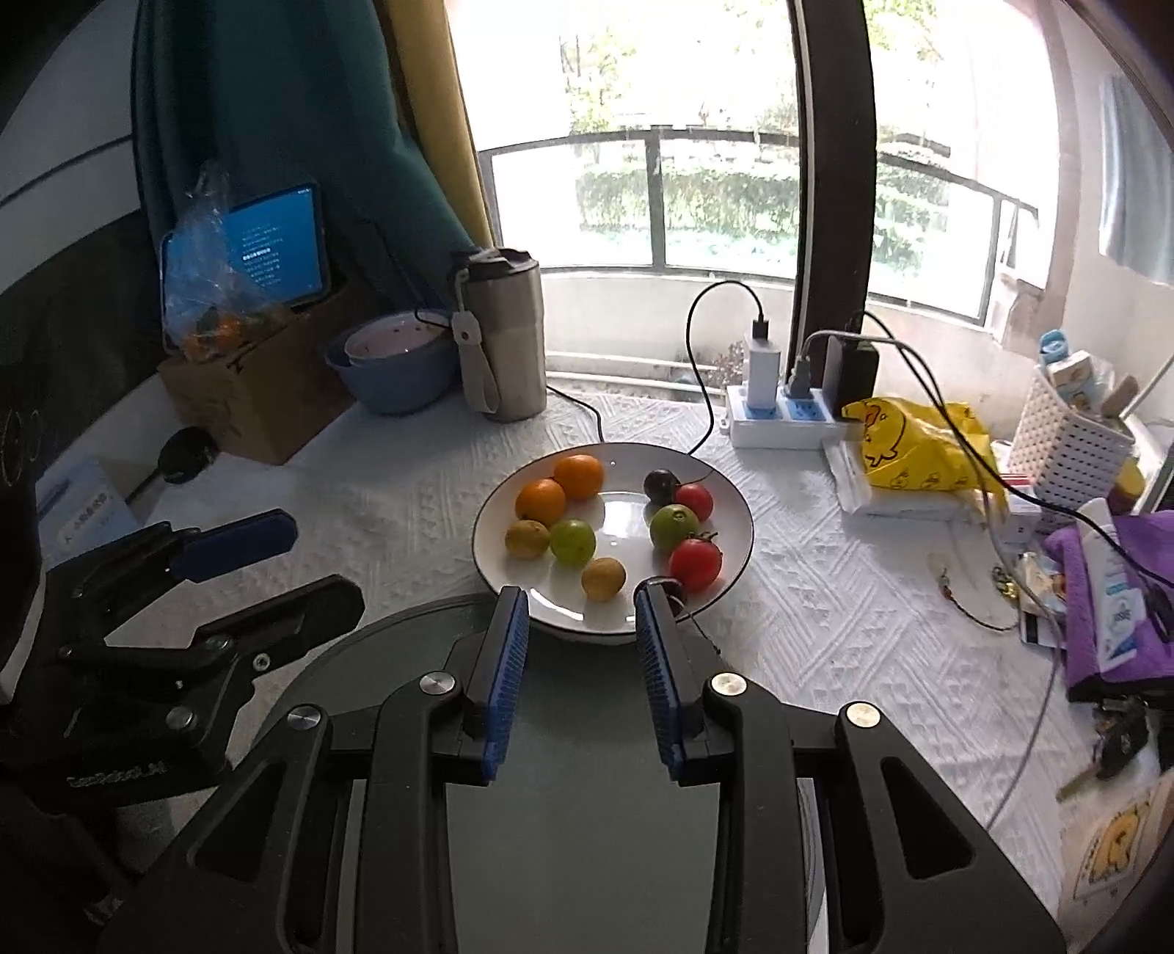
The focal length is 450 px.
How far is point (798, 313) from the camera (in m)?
0.44
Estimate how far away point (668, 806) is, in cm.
16.7
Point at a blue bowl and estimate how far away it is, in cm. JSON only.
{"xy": [405, 382], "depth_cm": 43.8}
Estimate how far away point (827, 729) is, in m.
0.07
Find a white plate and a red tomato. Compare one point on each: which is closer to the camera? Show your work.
White plate: at (617, 518), depth ≈ 32.2 cm
Red tomato: at (695, 561), depth ≈ 24.9 cm
Compare the depths: 24.9 < 32.2
Answer: red tomato
